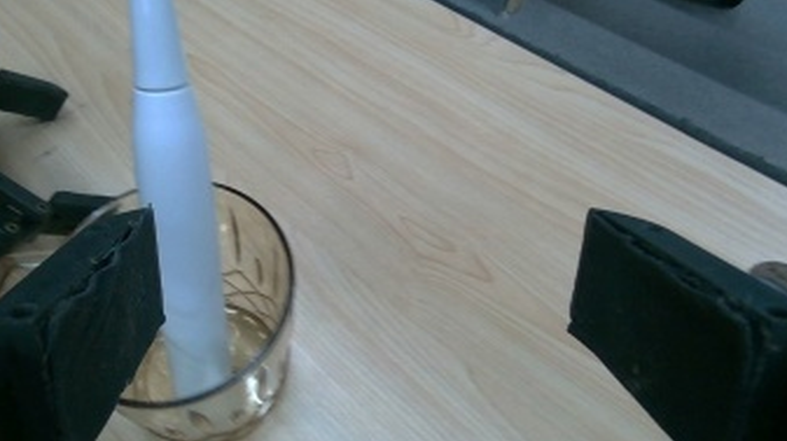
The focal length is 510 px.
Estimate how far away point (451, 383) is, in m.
0.244
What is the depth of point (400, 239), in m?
0.288
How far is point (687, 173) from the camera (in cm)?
32.7
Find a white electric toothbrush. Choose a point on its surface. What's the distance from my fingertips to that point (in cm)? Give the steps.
Where the fingertips would meet: pixel (363, 229), depth ≈ 11.2 cm
White electric toothbrush: pixel (169, 129), depth ≈ 14.7 cm
Ahead = object depth - fingertip depth = 14.7 - 11.2 = 3.5 cm
Right of the fingertips ≈ -5.4 cm
Down from the fingertips ≈ -2.7 cm
Total distance = √(ahead² + right² + down²) = √(3.5² + (-5.4)² + (-2.7)²) = 7.0 cm
